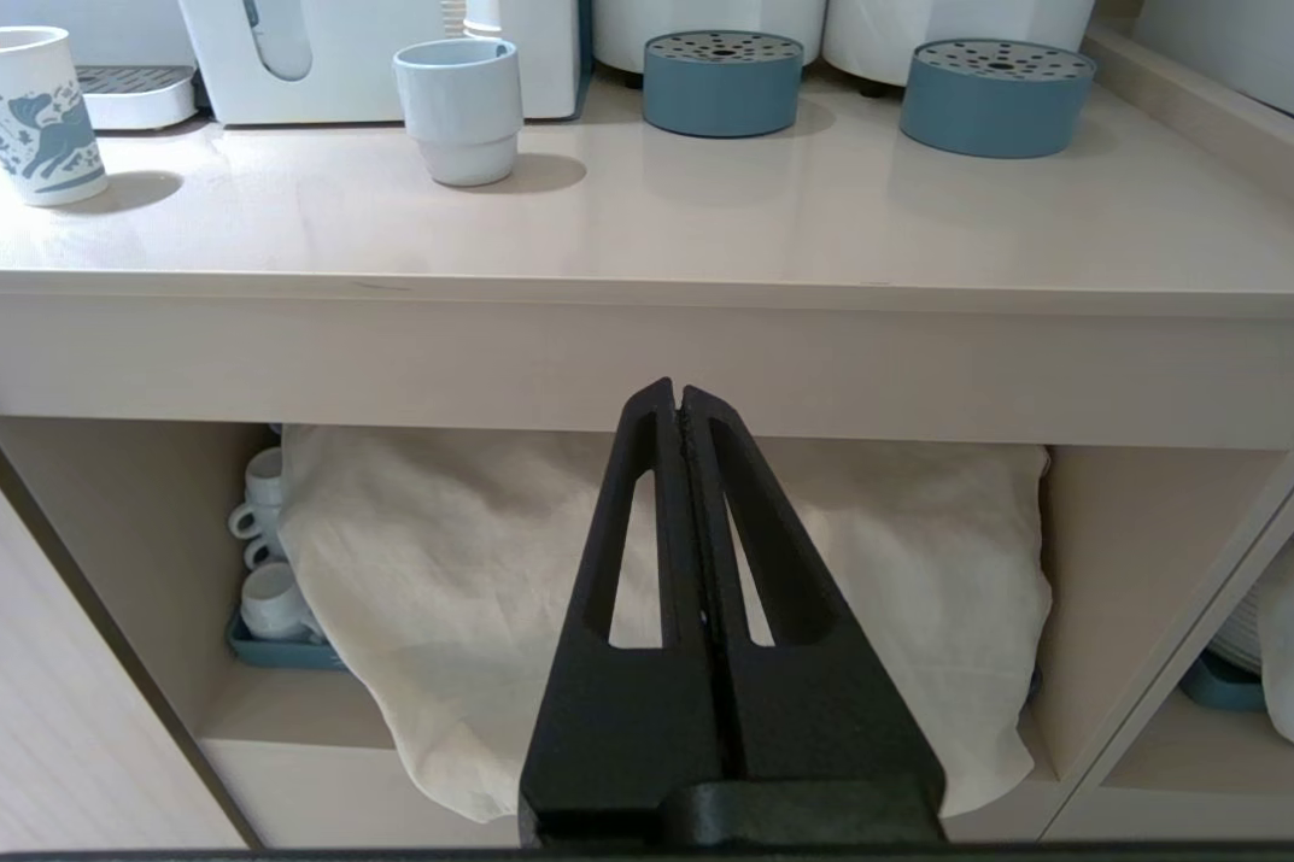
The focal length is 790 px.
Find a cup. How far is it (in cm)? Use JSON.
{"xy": [456, 74], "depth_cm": 45.3}
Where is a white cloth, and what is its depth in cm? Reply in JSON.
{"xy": [434, 516], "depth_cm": 71.9}
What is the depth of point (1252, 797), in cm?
69.0
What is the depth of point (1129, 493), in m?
0.60
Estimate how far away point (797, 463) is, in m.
0.70
